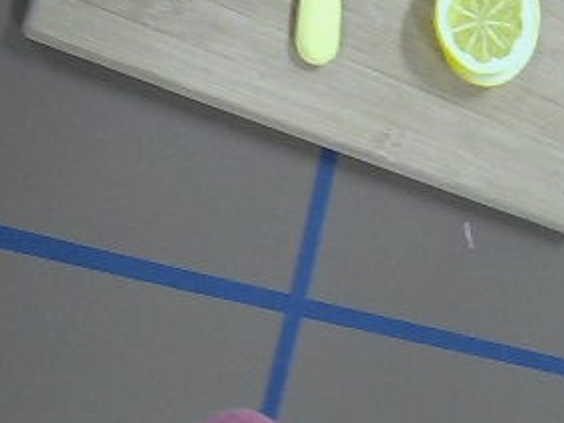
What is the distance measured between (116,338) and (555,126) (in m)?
0.272

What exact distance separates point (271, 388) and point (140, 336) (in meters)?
0.075

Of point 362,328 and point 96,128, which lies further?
point 362,328

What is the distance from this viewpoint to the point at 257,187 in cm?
46.6

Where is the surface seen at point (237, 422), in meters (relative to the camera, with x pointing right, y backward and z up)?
(-0.011, -0.225, -0.052)

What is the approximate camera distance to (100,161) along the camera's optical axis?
0.434m

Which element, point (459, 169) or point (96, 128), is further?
point (459, 169)

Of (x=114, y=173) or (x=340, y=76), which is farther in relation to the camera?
(x=340, y=76)

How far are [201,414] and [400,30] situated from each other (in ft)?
0.718

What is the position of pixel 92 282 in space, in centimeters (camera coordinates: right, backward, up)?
(-8.8, -43.2, -3.3)

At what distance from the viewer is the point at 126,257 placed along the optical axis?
0.439m

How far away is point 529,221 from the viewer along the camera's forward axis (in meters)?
0.536

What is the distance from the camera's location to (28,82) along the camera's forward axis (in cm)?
42.2

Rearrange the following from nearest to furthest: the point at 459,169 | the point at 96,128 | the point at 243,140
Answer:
1. the point at 96,128
2. the point at 243,140
3. the point at 459,169

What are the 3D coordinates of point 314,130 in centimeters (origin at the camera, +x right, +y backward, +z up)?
(1.6, -46.5, 4.0)

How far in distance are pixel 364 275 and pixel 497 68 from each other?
127 millimetres

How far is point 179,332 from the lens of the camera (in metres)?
0.449

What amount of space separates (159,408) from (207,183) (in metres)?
0.112

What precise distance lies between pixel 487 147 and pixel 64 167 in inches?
8.89

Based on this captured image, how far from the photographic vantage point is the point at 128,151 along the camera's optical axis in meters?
0.440

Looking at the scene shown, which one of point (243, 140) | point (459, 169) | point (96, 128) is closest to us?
point (96, 128)

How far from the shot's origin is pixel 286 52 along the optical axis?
458 mm

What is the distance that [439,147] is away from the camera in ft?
1.621
